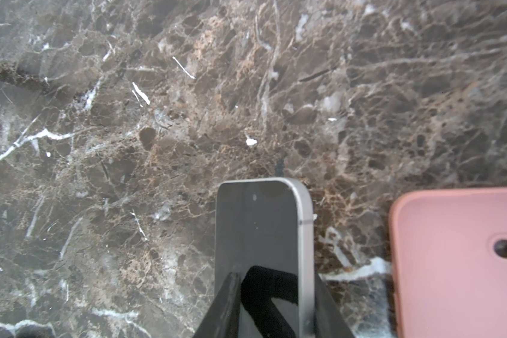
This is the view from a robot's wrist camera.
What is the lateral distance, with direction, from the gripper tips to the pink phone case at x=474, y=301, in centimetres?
8.8 cm right
